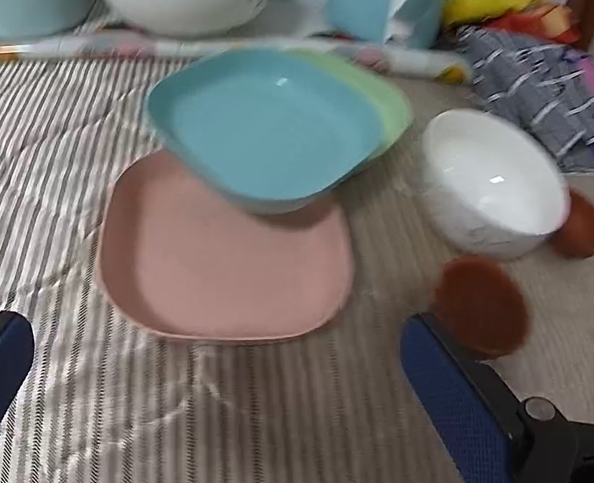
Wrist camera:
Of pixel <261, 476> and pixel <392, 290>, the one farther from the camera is pixel <392, 290>.
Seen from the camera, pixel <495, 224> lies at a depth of 25.7 centimetres.
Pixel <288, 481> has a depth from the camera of 19.9 centimetres.
